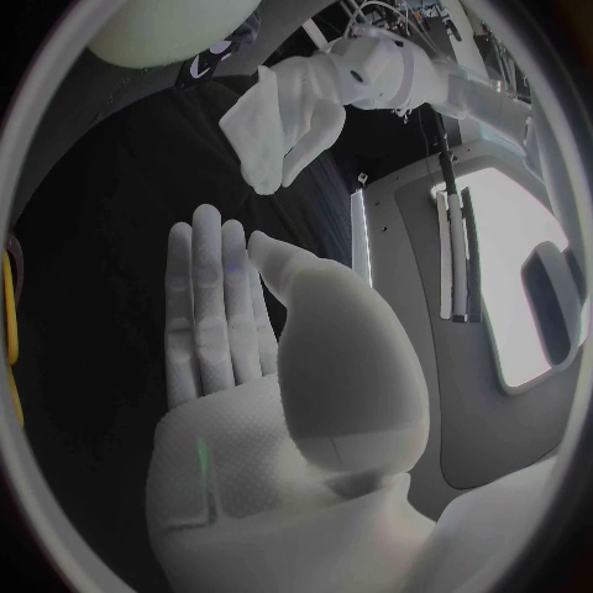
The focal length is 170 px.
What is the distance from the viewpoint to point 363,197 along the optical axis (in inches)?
89.79

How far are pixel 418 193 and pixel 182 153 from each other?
7.910 feet

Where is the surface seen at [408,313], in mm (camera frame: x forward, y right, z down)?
(1229, 1002, 118)

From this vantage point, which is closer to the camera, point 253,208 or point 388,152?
point 253,208

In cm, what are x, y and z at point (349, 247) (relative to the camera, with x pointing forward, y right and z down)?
(180.3, 65.0, -44.2)

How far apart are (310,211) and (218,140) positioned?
2.616ft

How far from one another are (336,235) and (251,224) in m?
1.068

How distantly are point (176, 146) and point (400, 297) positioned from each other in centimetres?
174.9

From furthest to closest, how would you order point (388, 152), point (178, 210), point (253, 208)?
point (388, 152), point (253, 208), point (178, 210)

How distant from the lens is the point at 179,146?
18.01 inches

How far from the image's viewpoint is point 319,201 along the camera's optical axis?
4.586 ft

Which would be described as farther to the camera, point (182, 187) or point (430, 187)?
point (430, 187)

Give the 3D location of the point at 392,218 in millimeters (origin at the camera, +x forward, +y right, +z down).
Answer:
(1761, 1241, -774)

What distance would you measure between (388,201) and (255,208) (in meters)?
1.991

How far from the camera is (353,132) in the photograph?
192.3 cm

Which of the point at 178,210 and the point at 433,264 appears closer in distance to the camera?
the point at 178,210

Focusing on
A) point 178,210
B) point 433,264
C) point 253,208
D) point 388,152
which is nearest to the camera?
point 178,210

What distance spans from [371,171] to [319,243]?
6.277 ft

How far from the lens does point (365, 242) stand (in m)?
1.825

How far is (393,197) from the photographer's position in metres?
1.875

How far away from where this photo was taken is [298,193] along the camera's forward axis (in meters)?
1.133

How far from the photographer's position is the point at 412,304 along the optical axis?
123.5cm

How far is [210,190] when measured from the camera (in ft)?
1.890
